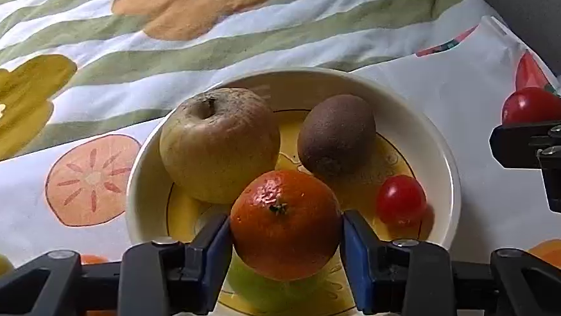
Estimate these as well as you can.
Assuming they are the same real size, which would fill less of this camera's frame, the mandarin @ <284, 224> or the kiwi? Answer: the kiwi
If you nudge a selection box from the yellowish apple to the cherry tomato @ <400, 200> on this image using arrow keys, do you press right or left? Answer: right
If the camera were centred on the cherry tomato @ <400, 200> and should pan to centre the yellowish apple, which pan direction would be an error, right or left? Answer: right
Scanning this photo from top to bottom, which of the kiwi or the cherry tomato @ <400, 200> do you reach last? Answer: the cherry tomato
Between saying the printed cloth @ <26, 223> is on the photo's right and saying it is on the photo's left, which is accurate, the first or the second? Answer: the second
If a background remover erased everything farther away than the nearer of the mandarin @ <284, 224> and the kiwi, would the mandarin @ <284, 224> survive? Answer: yes
